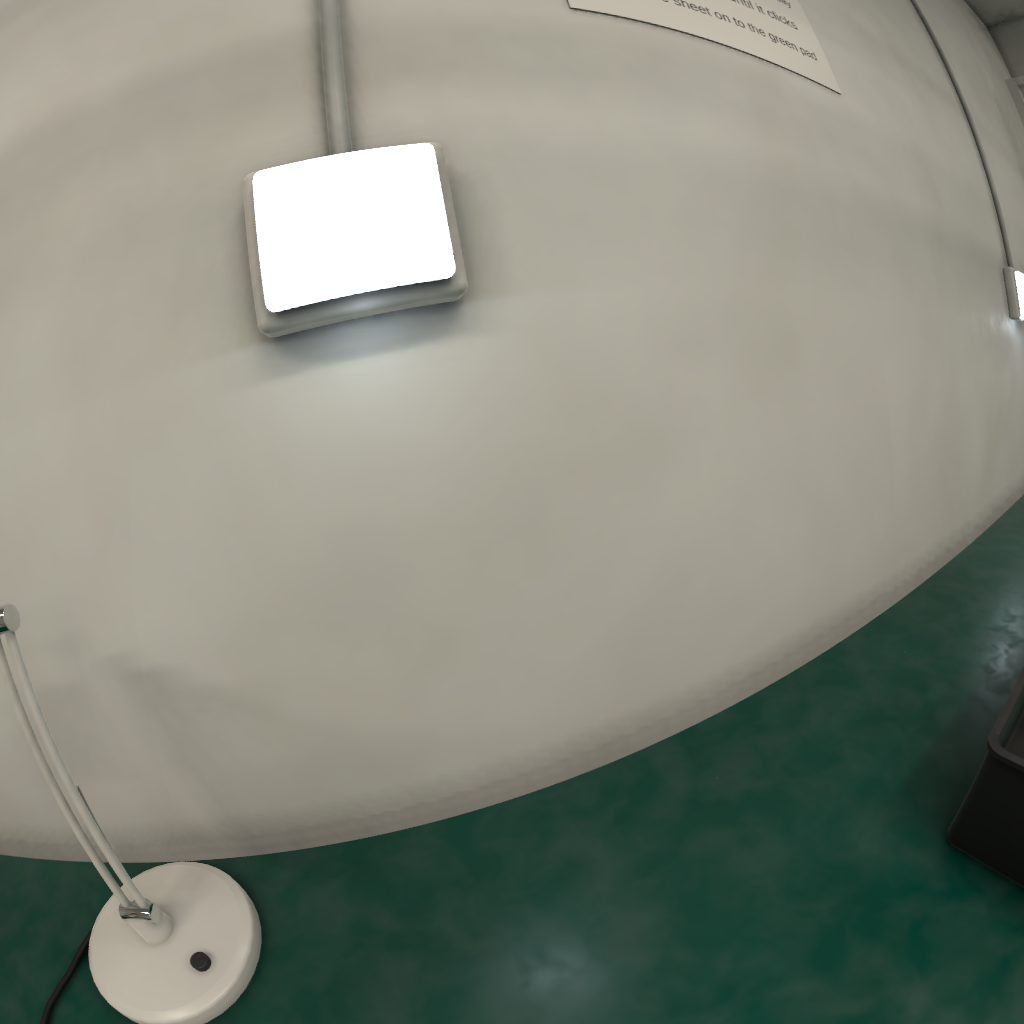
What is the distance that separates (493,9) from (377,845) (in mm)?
731

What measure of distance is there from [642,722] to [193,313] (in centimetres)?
52.5

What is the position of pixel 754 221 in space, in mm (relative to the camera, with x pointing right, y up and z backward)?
(236, 283, -374)

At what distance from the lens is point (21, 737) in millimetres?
262

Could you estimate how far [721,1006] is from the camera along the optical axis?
154 millimetres

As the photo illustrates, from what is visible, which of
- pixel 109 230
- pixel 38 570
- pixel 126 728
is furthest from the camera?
pixel 126 728

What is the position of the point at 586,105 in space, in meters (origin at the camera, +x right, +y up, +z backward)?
(0.063, 0.345, -0.309)

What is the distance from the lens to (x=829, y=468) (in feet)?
1.50

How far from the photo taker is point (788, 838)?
10.20 inches

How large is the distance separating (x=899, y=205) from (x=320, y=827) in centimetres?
104.3

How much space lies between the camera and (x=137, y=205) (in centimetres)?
23.1

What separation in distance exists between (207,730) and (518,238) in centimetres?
46.4

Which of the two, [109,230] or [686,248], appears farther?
[686,248]

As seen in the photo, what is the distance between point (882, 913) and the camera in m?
0.17

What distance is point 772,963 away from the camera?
0.559ft

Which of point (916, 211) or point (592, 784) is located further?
point (916, 211)

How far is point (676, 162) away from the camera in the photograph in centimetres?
34.1

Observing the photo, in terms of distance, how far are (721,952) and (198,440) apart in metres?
0.48

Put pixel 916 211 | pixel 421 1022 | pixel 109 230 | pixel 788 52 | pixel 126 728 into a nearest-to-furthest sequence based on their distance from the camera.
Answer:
pixel 421 1022 < pixel 109 230 < pixel 126 728 < pixel 788 52 < pixel 916 211

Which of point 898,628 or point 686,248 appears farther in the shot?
point 898,628

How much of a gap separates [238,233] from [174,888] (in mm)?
512

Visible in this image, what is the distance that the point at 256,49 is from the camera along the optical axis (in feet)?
0.73

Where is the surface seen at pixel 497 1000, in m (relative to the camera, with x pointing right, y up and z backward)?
(-0.009, -0.296, -0.188)
